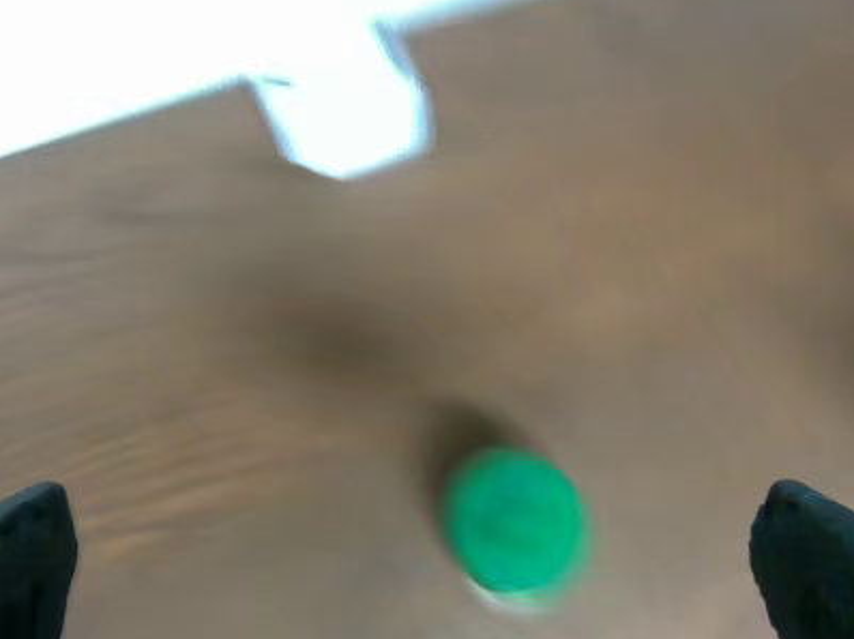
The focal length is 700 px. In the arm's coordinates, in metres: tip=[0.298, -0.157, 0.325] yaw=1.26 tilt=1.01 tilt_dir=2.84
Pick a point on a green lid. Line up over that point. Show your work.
Green lid: pixel (516, 522)
Going straight down, the gripper lands: below the image
Offset right in the image ≈ 0.052 m
Offset up in the image ≈ 0.064 m
Image right, in the arm's axes = (cos(yaw), sin(yaw)) = (cos(1.26), sin(1.26)) = (0.306, 0.952)
Image up, in the arm's axes = (-sin(yaw), cos(yaw)) = (-0.952, 0.306)
Move = offset right × image right + offset up × image up = 0.052 × (0.306, 0.952) + 0.064 × (-0.952, 0.306) = (-0.045, 0.069) m
New position = tip + move = (0.298, -0.157) + (-0.045, 0.069) = (0.253, -0.088) m
Length of the move = √((-0.045)² + 0.069²) = 0.082 m
Lined up before moving (within 0.02 m)? 0.082 ≥ 0.02, so no
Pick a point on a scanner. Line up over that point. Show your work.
Scanner: pixel (342, 112)
Going straight down, the gripper lands: below the image
Offset right in the image ≈ -0.057 m
Offset up in the image ≈ 0.340 m
Image right, in the arm's axes = (cos(yaw), sin(yaw)) = (cos(1.26), sin(1.26)) = (0.306, 0.952)
Image up, in the arm's axes = (-sin(yaw), cos(yaw)) = (-0.952, 0.306)
Move = offset right × image right + offset up × image up = -0.057 × (0.306, 0.952) + 0.340 × (-0.952, 0.306) = (-0.341, 0.050) m
New position = tip + move = (0.298, -0.157) + (-0.341, 0.050) = (-0.043, -0.107) m
Length of the move = √((-0.341)² + 0.050²) = 0.345 m
Lined up before moving (within 0.02 m)? 0.345 ≥ 0.02, so no
